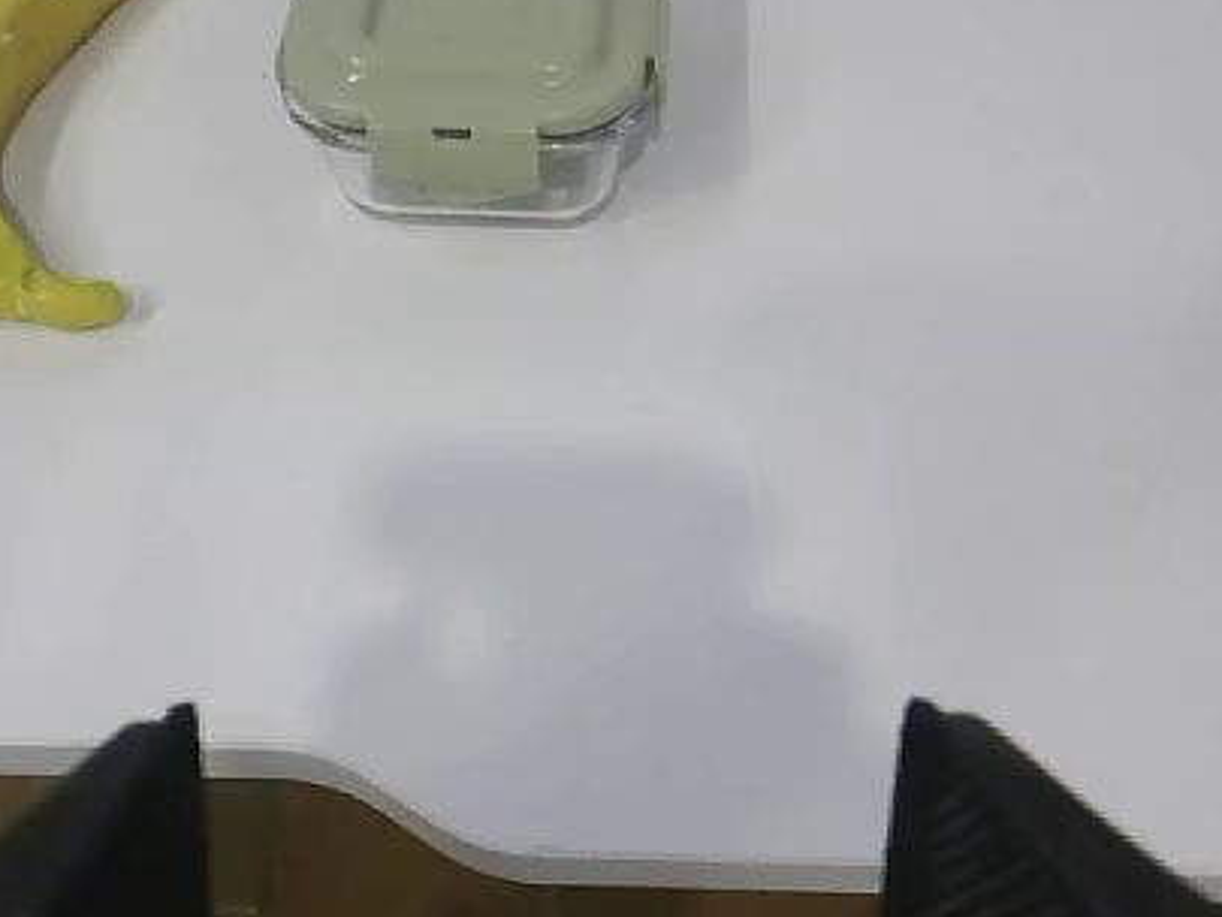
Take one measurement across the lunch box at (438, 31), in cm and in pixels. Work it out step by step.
Actual span: about 10.7 cm
Endpoints: (282, 31), (668, 31)
Span in the image = 668 - 282 = 386 px
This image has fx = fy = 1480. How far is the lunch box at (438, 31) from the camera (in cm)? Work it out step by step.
Depth = focal length * actual span / span in the image = 1480 * 10.7 / 386 = 41.0 cm
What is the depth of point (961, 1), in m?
0.494
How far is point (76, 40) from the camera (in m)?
0.490
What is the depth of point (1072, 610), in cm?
36.3
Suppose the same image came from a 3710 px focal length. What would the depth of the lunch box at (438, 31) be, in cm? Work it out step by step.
Depth = focal length * actual span / span in the image = 3710 * 10.7 / 386 = 102.8 cm
